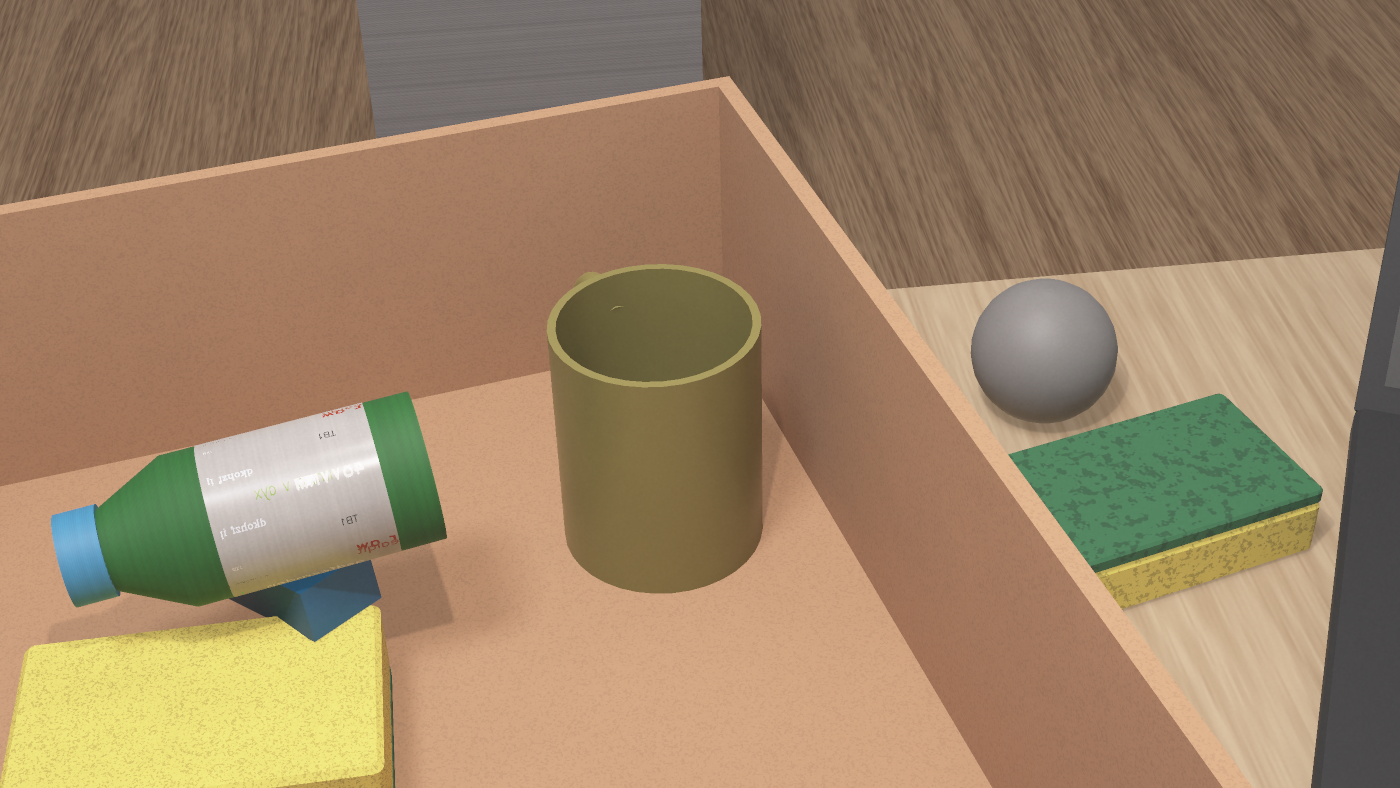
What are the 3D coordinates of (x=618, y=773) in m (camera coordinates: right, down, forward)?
(-0.026, 0.122, 0.609)

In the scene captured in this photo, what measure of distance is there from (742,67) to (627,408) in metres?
1.81

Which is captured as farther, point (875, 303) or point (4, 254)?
point (4, 254)

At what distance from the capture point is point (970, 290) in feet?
2.72

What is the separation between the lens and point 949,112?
2.28 m

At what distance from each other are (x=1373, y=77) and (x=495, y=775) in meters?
2.00

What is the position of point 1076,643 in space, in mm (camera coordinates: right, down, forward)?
(102, 67, 513)

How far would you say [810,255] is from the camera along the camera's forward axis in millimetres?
666

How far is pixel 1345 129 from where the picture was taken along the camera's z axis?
2.22 m

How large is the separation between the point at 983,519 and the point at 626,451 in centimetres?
13.5

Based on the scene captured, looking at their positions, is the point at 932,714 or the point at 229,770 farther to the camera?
the point at 932,714

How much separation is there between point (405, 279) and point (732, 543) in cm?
17.1

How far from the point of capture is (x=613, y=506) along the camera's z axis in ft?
2.15

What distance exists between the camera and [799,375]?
709 millimetres

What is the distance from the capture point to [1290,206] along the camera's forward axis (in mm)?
2091

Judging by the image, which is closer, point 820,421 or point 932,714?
point 932,714

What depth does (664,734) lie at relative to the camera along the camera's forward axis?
622 mm
